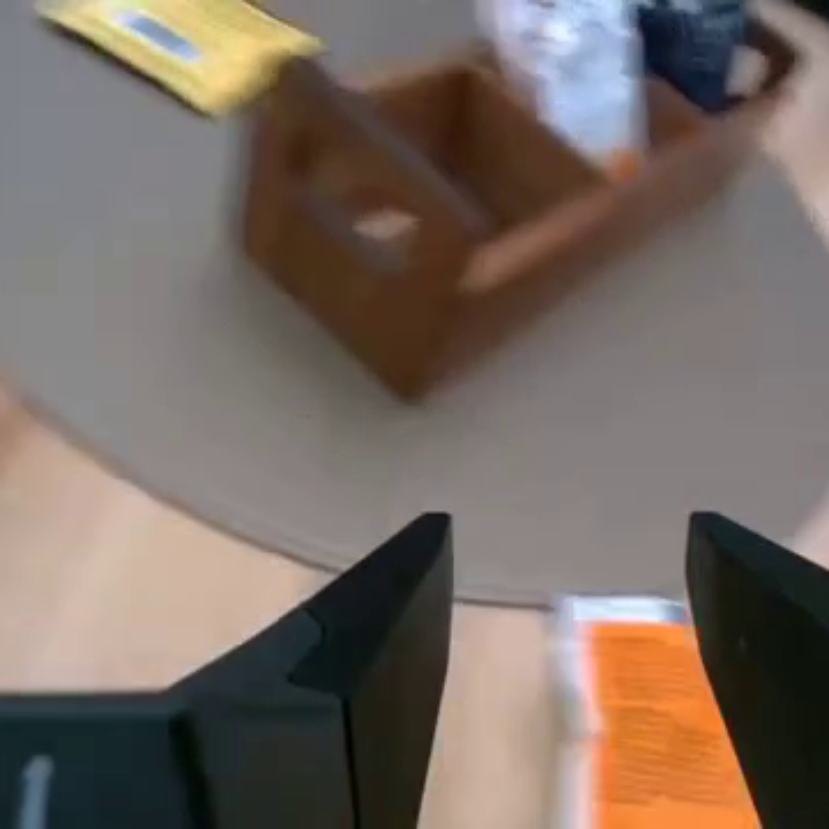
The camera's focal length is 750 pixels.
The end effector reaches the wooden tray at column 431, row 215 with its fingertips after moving 2.8 cm left, 4.1 cm up and 8.2 cm forward.
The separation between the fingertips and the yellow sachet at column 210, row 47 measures 24.8 cm.
